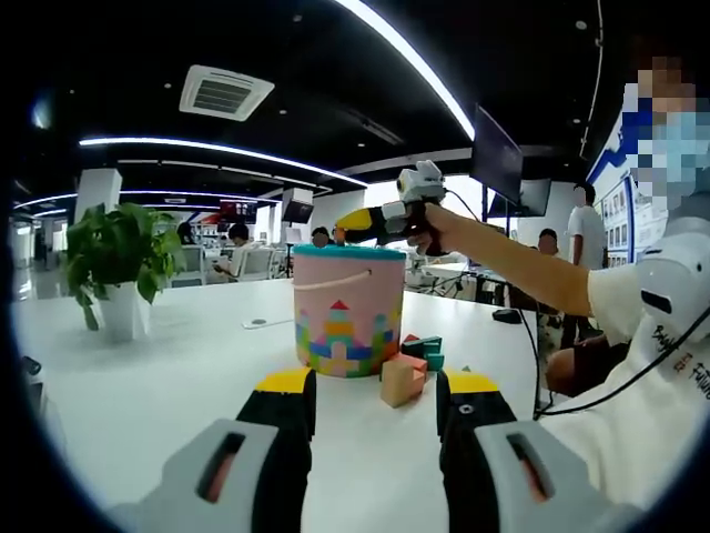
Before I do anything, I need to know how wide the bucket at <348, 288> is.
around 17.1 cm
